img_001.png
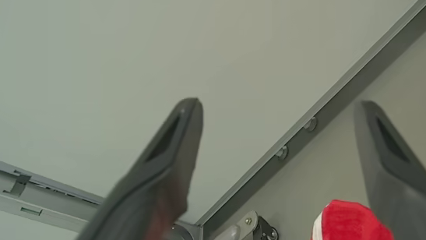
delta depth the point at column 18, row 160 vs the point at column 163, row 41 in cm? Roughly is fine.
17
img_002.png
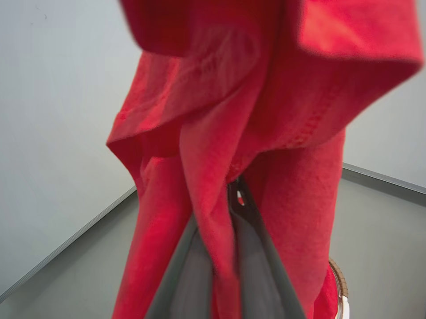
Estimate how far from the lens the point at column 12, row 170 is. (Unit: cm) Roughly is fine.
41
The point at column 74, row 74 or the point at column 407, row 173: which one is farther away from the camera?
point at column 407, row 173
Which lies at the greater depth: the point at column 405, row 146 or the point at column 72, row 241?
point at column 72, row 241
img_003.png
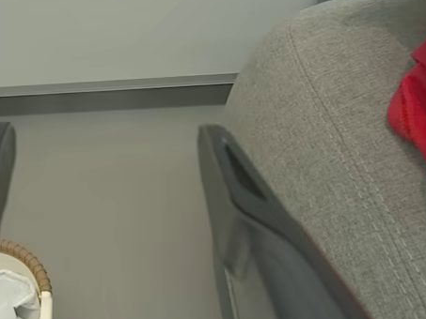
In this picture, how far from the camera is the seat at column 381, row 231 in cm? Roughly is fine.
26
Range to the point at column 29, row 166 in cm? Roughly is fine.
68
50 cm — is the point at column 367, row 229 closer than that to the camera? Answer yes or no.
yes
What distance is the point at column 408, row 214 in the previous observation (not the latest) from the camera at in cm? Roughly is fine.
57
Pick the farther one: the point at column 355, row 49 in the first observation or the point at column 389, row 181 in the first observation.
point at column 355, row 49 in the first observation
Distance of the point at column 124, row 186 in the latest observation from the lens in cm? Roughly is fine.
68
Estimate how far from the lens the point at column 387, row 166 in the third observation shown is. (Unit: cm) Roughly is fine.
28
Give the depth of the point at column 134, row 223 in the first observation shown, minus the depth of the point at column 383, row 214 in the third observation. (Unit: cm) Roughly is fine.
-19
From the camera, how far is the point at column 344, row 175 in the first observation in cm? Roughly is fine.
73
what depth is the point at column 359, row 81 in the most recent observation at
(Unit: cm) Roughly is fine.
32
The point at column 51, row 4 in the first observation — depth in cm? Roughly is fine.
63
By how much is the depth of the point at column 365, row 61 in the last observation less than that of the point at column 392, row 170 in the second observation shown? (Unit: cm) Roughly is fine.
22
